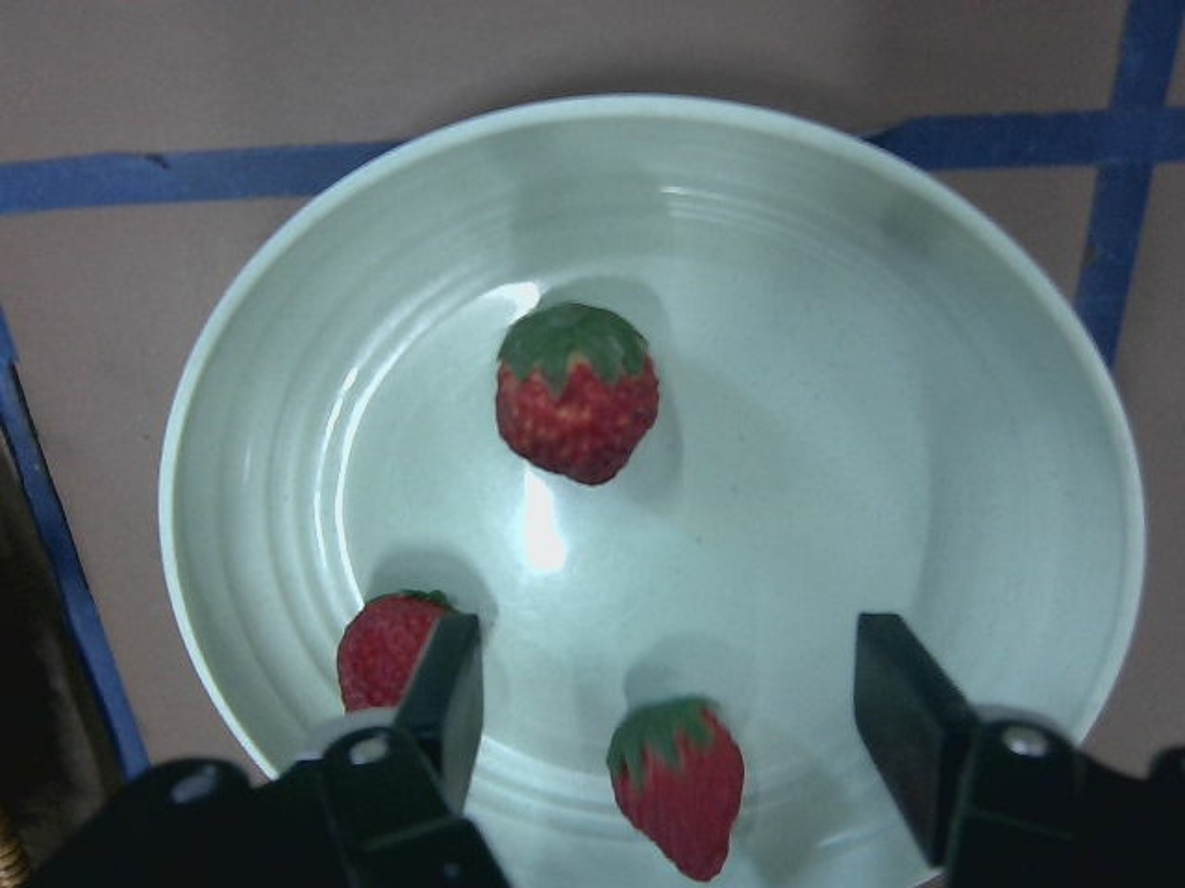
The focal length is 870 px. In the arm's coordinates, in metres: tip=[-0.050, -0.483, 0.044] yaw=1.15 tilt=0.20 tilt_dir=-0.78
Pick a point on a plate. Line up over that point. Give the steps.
Plate: pixel (891, 430)
Spot straight below the gripper: (673, 551)
Offset right in the picture ~ 0.043 m
Offset up in the picture ~ 0.030 m
Picture right, in the arm's axes = (cos(yaw), sin(yaw)) = (cos(1.15), sin(1.15)) = (0.408, 0.913)
Picture up, in the arm's axes = (-sin(yaw), cos(yaw)) = (-0.913, 0.408)
Move = offset right * picture right + offset up * picture up = 0.043 * (0.408, 0.913) + 0.030 * (-0.913, 0.408) = (-0.010, 0.051) m
New position = tip + move = (-0.050, -0.483) + (-0.010, 0.051) = (-0.060, -0.432) m
Distance to move = sqrt((-0.010)**2 + 0.051**2) = 0.052 m
Lined up to begin with (within 0.02 m)? 0.052 >= 0.02, so no
